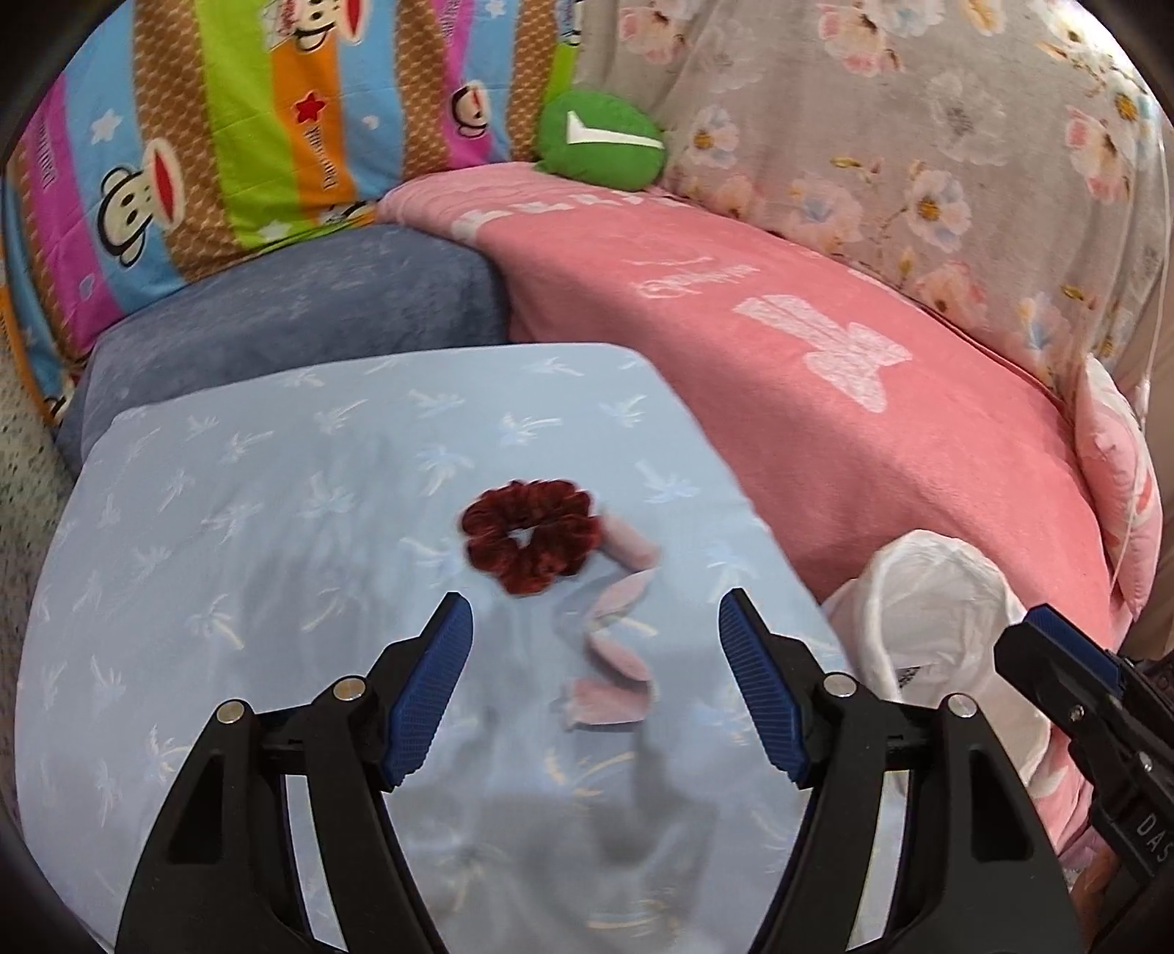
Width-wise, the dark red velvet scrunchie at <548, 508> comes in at 3.1 inches.
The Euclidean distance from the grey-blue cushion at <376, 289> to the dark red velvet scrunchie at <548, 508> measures 20.2 inches.
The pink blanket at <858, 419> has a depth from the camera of 15.5 inches.
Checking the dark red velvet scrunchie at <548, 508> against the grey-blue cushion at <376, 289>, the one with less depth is the dark red velvet scrunchie.
